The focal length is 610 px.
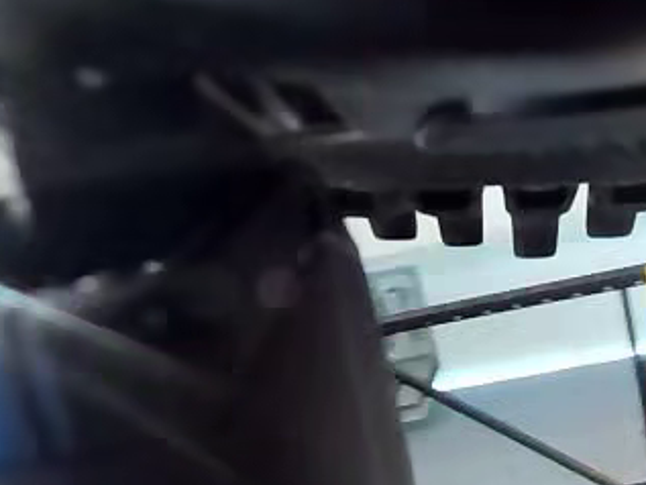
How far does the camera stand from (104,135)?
0.191 feet

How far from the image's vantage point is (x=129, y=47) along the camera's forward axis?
5.9 cm

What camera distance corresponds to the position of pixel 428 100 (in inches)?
2.42

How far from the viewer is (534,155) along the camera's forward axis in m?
0.066

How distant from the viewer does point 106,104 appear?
0.194 feet

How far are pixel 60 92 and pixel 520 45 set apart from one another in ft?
0.135

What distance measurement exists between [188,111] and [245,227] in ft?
0.040

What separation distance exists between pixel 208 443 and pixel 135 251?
0.66 inches

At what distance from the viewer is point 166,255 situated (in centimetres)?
5.4

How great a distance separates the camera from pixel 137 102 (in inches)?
2.33

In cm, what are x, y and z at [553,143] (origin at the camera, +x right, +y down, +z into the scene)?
(2.5, -1.1, 6.4)

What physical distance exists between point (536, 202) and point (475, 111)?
6.3 centimetres

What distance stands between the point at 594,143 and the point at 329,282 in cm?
3.3

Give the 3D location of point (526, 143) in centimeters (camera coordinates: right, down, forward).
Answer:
(2.2, -1.1, 6.4)

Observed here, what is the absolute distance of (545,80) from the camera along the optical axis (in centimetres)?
5.8

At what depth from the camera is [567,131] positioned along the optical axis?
0.206 ft

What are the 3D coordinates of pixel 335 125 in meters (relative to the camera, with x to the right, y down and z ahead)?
(0.001, -0.012, 0.064)

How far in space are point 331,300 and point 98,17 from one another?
0.104 feet
